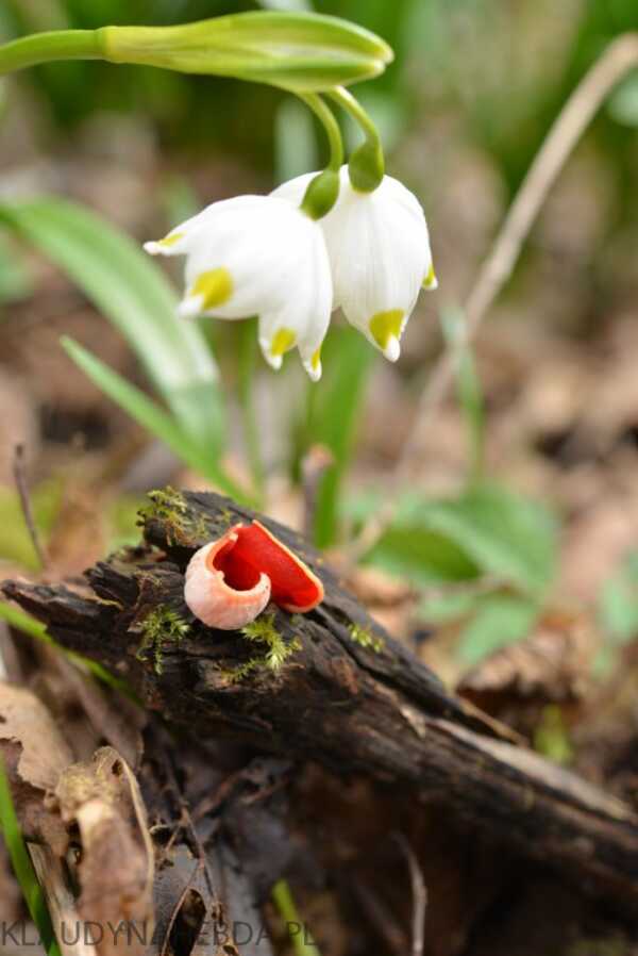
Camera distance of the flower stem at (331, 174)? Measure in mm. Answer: 175 mm.
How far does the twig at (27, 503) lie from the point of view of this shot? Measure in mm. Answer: 214 mm.
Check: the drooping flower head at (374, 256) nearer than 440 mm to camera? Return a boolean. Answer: True
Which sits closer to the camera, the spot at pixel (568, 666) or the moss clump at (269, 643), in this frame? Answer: The moss clump at (269, 643).
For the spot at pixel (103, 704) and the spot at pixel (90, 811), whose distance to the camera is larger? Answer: The spot at pixel (103, 704).
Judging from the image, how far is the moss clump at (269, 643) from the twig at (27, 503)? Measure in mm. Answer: 49 mm.
